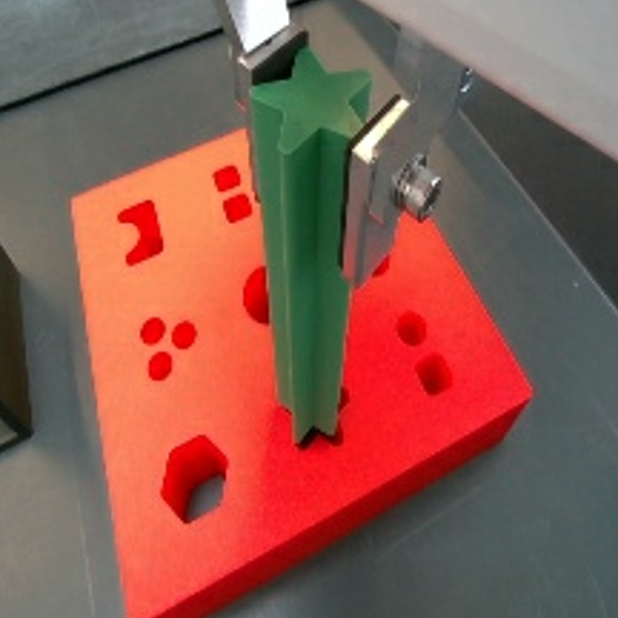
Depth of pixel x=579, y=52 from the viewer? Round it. Somewhere near 6 centimeters.
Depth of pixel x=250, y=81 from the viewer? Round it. Somewhere near 13 centimeters.
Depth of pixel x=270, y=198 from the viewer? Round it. Somewhere near 14 centimeters.
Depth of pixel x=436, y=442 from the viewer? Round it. Somewhere near 24 centimeters.
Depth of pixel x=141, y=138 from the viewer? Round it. Somewhere near 42 centimeters.
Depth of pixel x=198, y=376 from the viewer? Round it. Somewhere near 26 centimeters.
